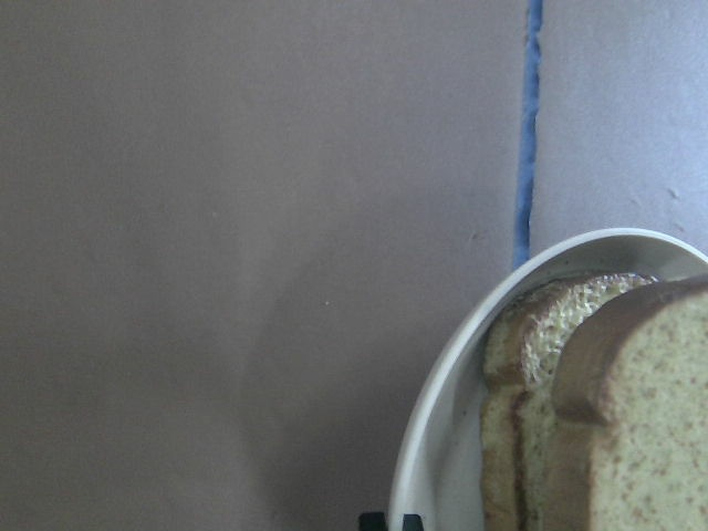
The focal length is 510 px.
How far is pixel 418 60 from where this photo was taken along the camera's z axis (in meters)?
0.22

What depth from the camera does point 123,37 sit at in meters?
0.17

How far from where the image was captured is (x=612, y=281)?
181 mm

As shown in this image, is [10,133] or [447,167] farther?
[447,167]

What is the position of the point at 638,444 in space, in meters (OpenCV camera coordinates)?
(0.078, 0.048, 0.141)

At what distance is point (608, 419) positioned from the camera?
13.9cm

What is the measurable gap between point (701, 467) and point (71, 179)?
0.21m

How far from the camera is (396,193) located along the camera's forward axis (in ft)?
0.70

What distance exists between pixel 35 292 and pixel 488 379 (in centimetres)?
14.9

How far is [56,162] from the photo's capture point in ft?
0.53

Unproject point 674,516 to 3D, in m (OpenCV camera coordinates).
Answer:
(0.089, 0.069, 0.142)

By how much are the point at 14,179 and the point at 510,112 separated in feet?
0.66

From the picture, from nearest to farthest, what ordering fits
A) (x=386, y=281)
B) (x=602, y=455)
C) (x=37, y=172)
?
(x=602, y=455) < (x=37, y=172) < (x=386, y=281)

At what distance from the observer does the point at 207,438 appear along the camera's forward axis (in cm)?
17.9

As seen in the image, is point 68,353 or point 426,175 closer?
point 68,353

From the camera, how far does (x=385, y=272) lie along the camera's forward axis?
0.21 m

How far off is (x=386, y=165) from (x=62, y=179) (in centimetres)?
11.7

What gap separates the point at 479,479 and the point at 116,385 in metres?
0.12

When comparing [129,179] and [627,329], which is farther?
[129,179]

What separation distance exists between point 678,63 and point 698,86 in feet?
0.07

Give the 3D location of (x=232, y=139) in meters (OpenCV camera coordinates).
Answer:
(-0.044, -0.046, 0.185)

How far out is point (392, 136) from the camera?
0.697 ft

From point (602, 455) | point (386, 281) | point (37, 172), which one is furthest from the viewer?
point (386, 281)
